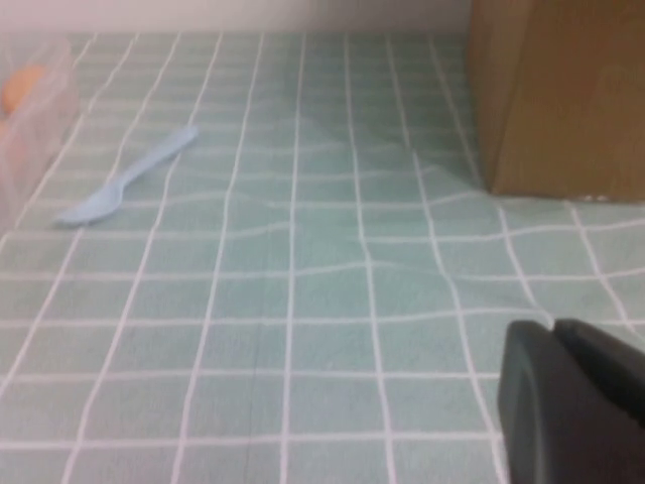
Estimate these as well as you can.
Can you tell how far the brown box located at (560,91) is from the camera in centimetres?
I'd estimate 38 centimetres.
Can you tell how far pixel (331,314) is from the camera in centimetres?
I'd estimate 34 centimetres.
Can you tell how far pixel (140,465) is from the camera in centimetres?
I'd estimate 27 centimetres.
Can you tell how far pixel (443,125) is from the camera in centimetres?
I'd estimate 53 centimetres.
